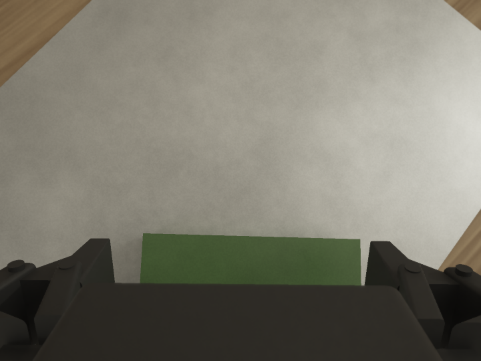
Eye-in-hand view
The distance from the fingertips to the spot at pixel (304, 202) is 8.1cm.
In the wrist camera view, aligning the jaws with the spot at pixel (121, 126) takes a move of 6.4cm left and 3.5cm up.
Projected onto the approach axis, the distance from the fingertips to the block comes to 3.1cm.
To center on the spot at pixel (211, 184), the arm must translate left.
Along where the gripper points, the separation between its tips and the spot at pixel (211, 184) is 7.3cm.
